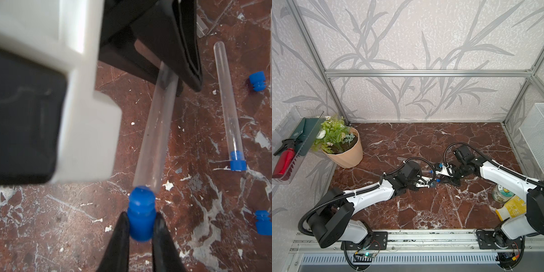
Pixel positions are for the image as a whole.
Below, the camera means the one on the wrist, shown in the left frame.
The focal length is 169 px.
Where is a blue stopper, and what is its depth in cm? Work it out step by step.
Location: (141, 218)
Edges: (127, 212), (156, 215)
Size in pixels = sqrt((156 - 127)^2 + (215 - 212)^2) = 29 px
Real size: about 1.5 cm
Distance = focal length * real size / size in pixels = 169 * 1.5 / 29 = 8.7 cm
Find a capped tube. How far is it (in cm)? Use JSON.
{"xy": [227, 96], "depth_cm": 21.1}
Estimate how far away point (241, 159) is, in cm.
18.9
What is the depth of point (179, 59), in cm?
10.3
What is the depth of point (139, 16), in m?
0.08
